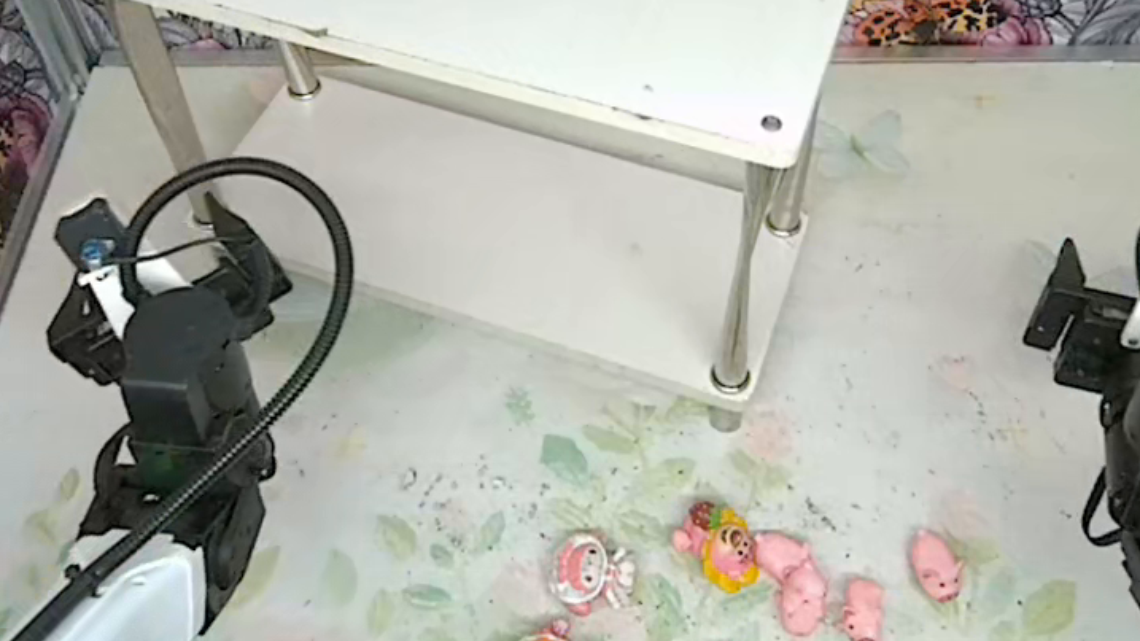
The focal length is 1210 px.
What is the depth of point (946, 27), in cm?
126.9
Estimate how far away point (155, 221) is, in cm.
67.9
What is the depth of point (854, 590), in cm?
86.6
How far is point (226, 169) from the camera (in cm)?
67.2
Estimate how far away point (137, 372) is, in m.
0.623
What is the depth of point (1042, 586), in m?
0.893
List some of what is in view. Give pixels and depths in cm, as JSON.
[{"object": "white hooded pink doll toy", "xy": [585, 573], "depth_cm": 85.5}, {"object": "pink bear yellow flower toy", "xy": [725, 539], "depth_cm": 87.6}, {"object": "pink pig toy", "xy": [791, 557], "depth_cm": 88.4}, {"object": "pink pig toy", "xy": [865, 602], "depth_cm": 86.3}, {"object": "pink pig toy left pair", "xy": [800, 594], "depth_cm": 85.2}, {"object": "pink pig toy", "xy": [934, 557], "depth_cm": 88.5}]
